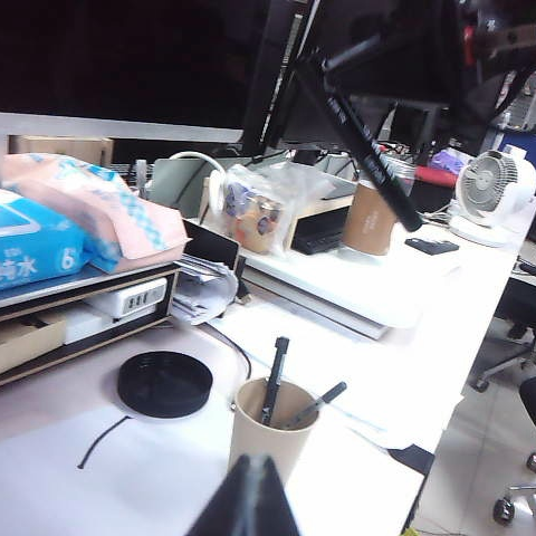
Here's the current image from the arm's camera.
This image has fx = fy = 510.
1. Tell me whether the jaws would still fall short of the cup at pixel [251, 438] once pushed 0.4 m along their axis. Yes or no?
No.
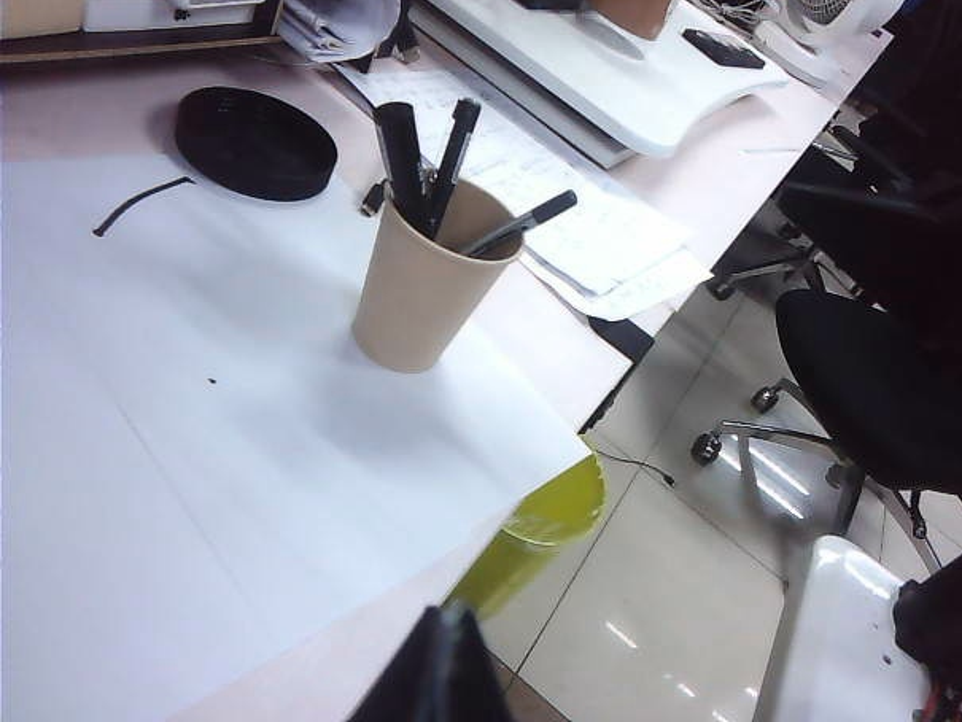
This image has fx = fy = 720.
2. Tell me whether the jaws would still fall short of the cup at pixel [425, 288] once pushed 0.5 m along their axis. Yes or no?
No.
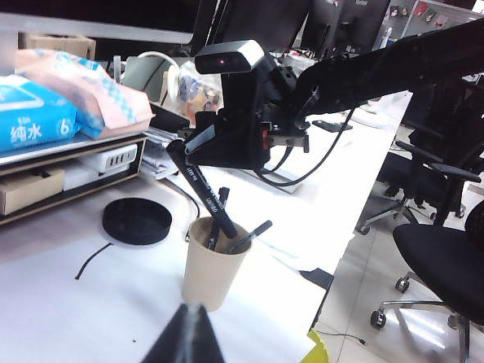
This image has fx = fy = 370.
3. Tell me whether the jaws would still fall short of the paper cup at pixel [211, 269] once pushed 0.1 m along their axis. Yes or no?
Yes.
